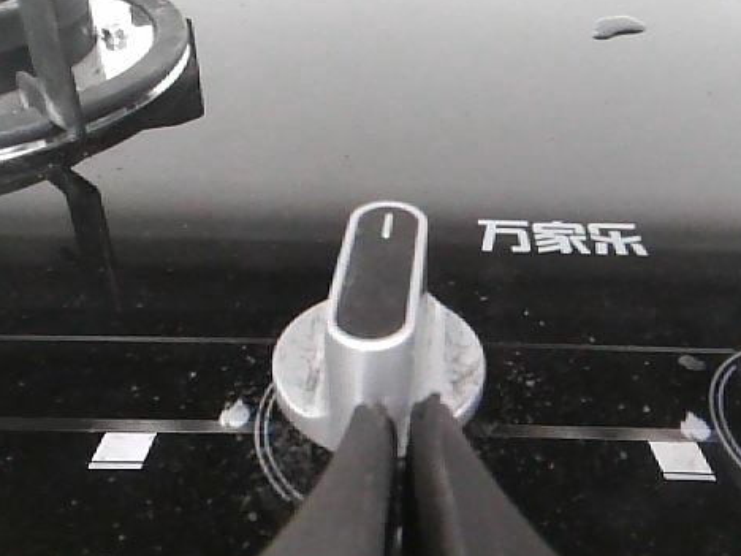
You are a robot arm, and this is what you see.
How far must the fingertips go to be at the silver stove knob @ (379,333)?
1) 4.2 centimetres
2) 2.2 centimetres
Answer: 2)
